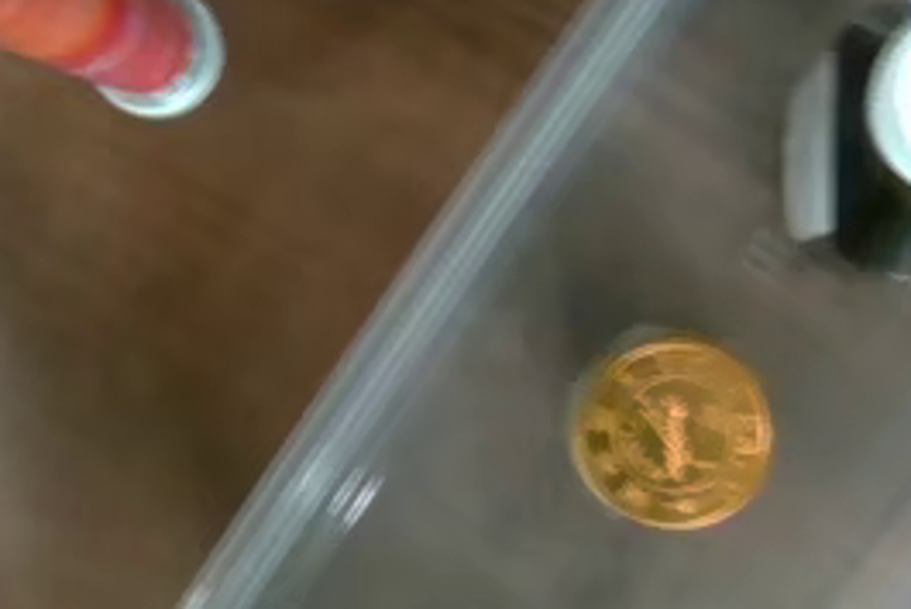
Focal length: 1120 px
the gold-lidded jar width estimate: 4.0 cm
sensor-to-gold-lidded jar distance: 22.4 cm
